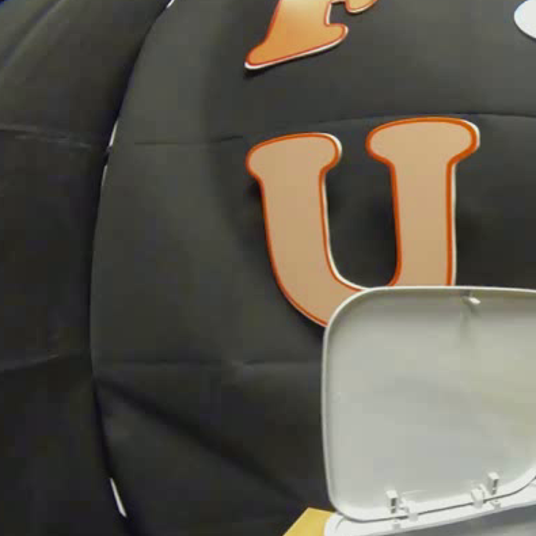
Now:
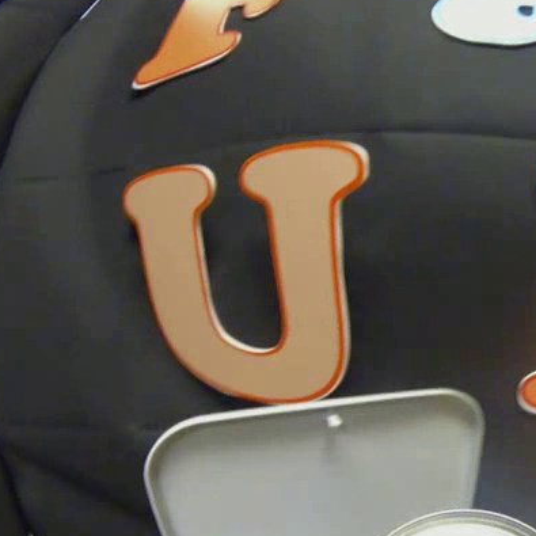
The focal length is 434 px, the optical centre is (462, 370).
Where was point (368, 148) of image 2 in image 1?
[477, 124]
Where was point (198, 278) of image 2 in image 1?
[320, 228]
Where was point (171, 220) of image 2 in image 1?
[296, 178]
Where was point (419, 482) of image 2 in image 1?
[522, 379]
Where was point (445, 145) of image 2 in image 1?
[535, 127]
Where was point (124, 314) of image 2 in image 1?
[241, 260]
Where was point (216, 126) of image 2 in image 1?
[328, 104]
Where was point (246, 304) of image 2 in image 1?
[362, 250]
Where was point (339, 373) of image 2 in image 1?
hidden
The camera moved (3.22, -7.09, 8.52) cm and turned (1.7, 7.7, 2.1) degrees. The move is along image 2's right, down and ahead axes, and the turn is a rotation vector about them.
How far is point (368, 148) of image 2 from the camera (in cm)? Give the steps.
Match in image 1: (477, 124)
Lens distortion: too large to triangulate
Depth by eye ≈ 38.3 cm
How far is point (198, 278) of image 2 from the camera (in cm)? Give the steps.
Match in image 1: (320, 228)
Lens distortion: too large to triangulate
Depth by eye ≈ 42.1 cm
